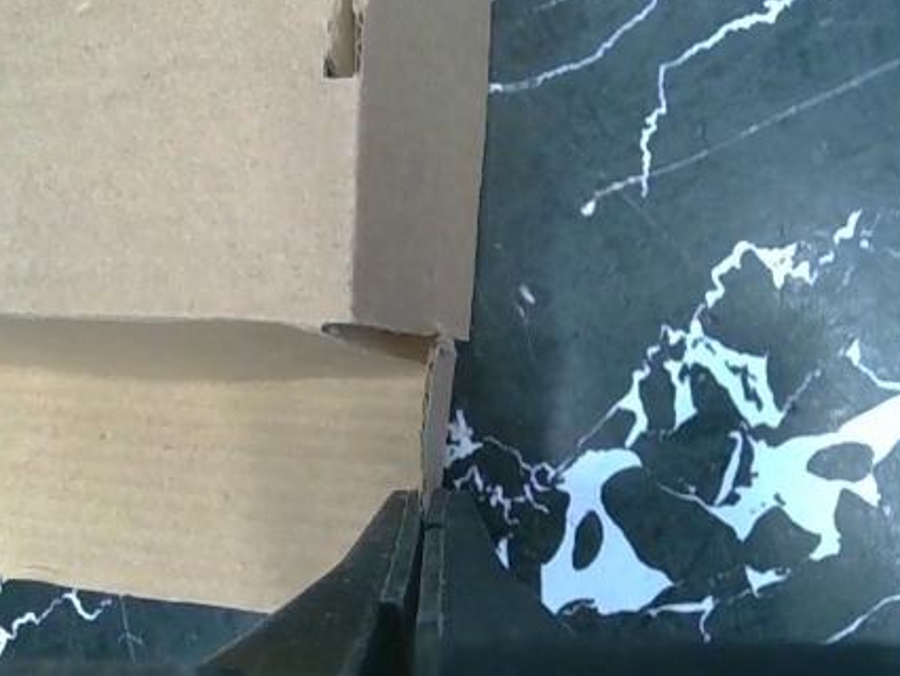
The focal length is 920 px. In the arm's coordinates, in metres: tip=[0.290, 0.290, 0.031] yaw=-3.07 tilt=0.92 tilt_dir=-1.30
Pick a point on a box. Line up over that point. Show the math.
Box: at (26, 172)
Where the gripper would land: (444, 504)
Gap right in the picture ≈ -0.043 m
Gap up in the picture ≈ 0.047 m
Picture right, in the arm's axes = (cos(yaw), sin(yaw)) = (cos(-3.07), sin(-3.07)) = (-0.997, -0.072)
Picture up, in the arm's axes = (-sin(yaw), cos(yaw)) = (0.072, -0.997)
Move = gap right * picture right + gap up * picture up = -0.043 * (-0.997, -0.072) + 0.047 * (0.072, -0.997) = (0.046, -0.044) m
Target = tip + move = (0.290, 0.290) + (0.046, -0.044) = (0.336, 0.246) m
Length of the move = sqrt(0.046^2 + (-0.044)^2) = 0.064 m
Lined up before the move (within 0.02 m)? 0.064 >= 0.02, so no
